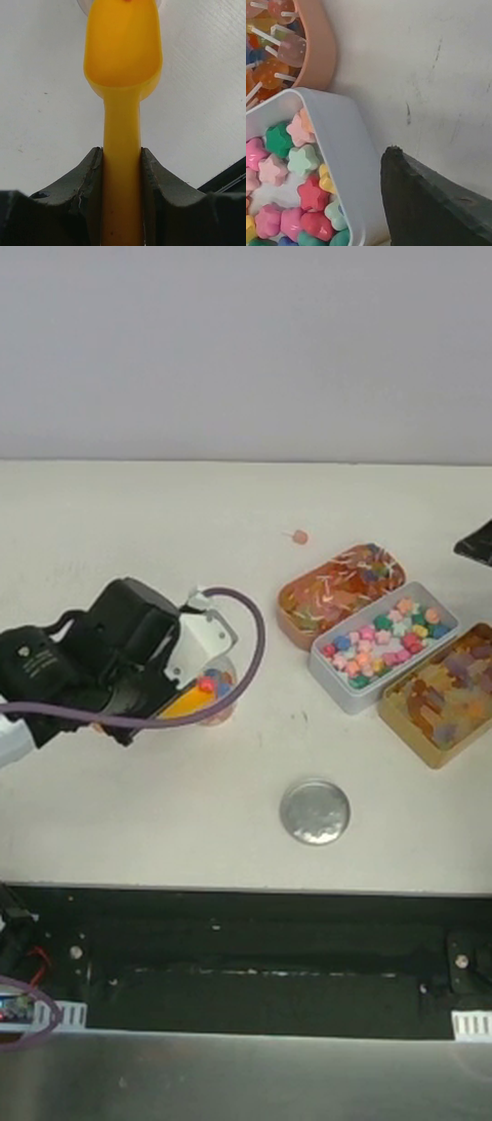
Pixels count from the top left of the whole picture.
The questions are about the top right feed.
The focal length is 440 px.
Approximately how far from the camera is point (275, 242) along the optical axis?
320 mm

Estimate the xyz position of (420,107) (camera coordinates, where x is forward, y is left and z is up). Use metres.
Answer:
(0.282, -0.030, 0.010)

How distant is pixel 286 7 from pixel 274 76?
1.87 inches

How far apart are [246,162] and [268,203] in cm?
3.4

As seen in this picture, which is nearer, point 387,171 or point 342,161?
point 387,171

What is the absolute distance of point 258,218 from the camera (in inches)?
12.25

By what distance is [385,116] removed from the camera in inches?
11.48

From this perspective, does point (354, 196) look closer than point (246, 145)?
Yes

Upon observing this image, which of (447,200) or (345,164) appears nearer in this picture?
(447,200)

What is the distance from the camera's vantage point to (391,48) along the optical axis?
29.2cm

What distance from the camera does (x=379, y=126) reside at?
293 mm

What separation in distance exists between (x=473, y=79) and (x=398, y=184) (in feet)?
0.498

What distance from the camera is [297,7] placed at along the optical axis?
0.891 feet

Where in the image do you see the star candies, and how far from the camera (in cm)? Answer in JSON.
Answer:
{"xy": [265, 205], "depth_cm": 31.5}

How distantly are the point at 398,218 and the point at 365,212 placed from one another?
4.39 inches

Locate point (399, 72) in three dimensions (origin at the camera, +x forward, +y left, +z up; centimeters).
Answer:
(28.9, -1.7, 3.2)

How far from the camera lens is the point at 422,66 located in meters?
0.283

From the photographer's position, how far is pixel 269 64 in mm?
273
